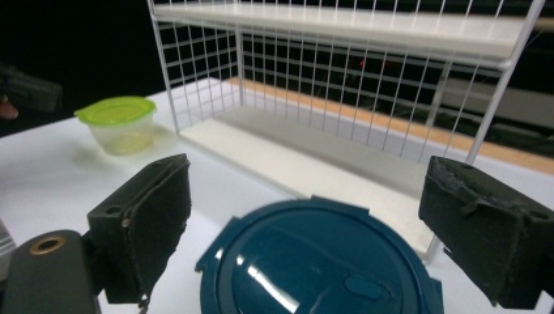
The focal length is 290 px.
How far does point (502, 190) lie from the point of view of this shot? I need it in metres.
0.072m
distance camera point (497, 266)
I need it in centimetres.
6.7cm
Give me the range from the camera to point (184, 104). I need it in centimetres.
61.5cm
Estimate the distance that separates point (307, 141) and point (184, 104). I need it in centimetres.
31.6cm
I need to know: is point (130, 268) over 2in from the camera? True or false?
True
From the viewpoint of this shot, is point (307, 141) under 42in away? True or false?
True
